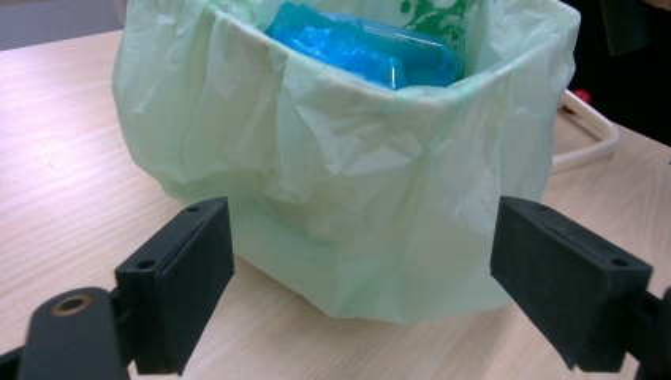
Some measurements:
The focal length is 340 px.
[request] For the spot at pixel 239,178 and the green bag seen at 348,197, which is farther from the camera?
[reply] the spot at pixel 239,178
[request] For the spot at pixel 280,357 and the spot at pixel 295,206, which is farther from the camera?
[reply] the spot at pixel 280,357
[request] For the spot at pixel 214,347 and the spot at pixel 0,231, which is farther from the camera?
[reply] the spot at pixel 0,231
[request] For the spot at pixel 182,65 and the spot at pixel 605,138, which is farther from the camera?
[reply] the spot at pixel 605,138
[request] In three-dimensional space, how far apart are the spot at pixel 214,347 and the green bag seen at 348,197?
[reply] 126 mm
